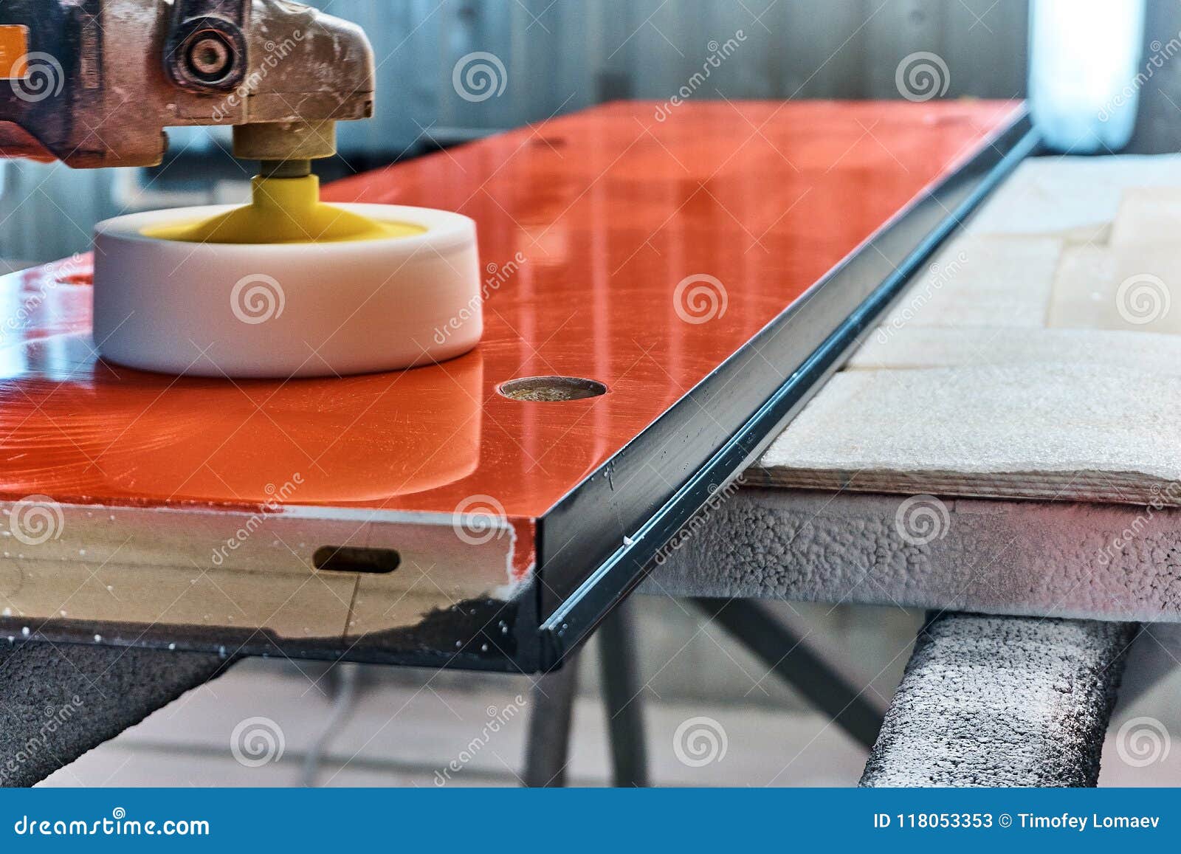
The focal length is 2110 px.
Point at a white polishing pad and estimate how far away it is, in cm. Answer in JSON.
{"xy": [286, 297], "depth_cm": 81.4}
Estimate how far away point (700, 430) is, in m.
0.84
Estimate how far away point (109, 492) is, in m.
0.70
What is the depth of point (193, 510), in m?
0.69
